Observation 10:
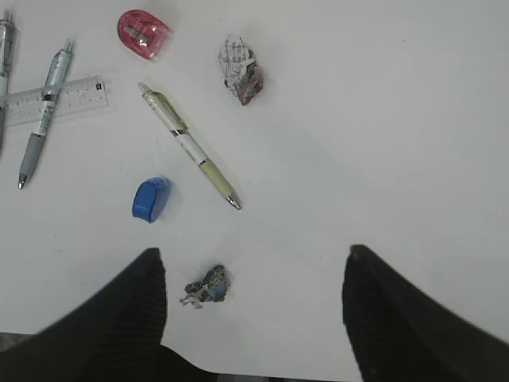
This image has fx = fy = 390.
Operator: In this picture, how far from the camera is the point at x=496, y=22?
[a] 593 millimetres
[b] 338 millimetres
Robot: b
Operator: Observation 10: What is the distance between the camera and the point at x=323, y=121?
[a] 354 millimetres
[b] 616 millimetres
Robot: a
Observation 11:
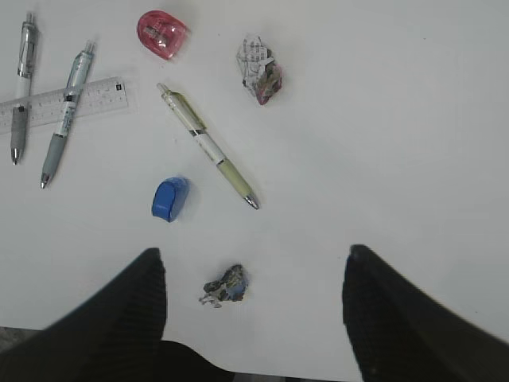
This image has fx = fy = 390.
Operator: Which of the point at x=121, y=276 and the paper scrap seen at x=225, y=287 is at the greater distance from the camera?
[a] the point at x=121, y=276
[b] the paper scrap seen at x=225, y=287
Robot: b
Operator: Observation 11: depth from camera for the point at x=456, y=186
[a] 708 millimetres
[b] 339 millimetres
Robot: b
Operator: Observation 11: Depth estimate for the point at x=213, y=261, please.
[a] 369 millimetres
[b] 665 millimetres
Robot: a
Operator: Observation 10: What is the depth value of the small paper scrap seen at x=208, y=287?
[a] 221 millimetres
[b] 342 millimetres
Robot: b
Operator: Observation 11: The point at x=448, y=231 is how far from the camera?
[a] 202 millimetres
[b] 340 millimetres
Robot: b
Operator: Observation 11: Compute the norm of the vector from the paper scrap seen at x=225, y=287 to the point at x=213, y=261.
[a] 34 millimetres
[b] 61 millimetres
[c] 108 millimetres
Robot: a
